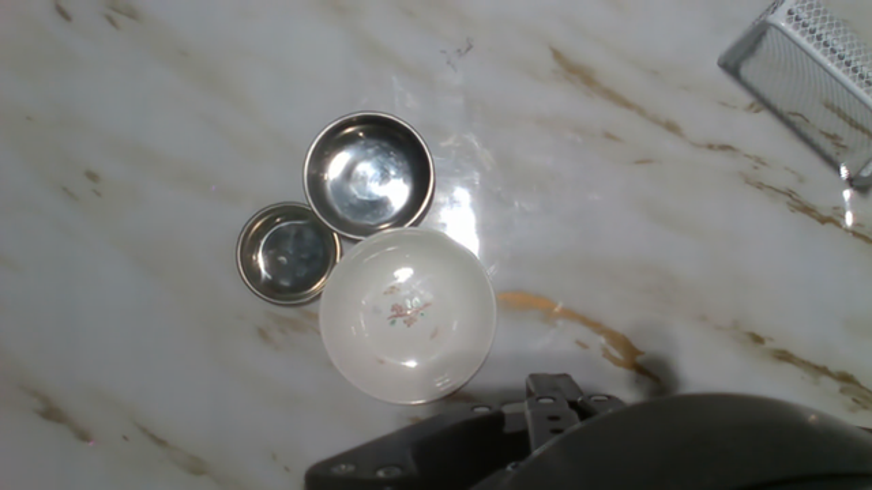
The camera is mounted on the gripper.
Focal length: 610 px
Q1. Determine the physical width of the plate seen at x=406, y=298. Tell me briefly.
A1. 10.3 centimeters, roughly.

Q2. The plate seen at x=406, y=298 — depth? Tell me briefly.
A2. It's about 36.8 centimeters away.

